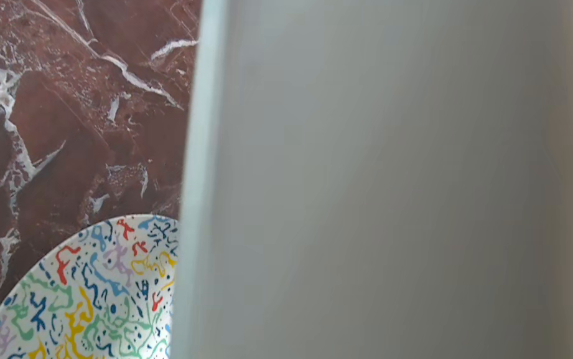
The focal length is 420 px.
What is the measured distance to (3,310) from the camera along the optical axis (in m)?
0.195

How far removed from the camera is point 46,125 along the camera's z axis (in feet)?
1.203

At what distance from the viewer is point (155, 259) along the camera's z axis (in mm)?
299

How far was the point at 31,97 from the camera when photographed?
14.39 inches

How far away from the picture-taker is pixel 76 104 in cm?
40.3

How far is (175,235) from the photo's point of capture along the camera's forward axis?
31.2cm

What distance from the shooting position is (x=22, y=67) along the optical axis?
372 millimetres
